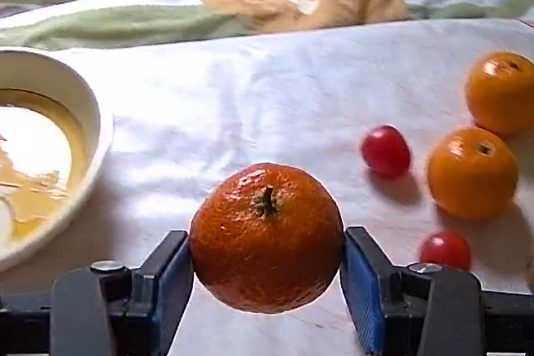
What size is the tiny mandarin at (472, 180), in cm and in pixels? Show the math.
True size ≈ 5.7 cm
Opposite edges: (472, 126), (472, 220)
Size in the image = 220 - 126 = 94 px
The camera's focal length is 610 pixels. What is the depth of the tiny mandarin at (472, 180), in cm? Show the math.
Depth = focal length · true size / size in the image = 610 · 5.7 / 94 = 37.0 cm
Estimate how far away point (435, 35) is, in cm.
50.2
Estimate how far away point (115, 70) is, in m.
0.457
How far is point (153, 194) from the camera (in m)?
0.370
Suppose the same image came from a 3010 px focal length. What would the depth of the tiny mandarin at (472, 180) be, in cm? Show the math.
Depth = focal length · true size / size in the image = 3010 · 5.7 / 94 = 182.5 cm
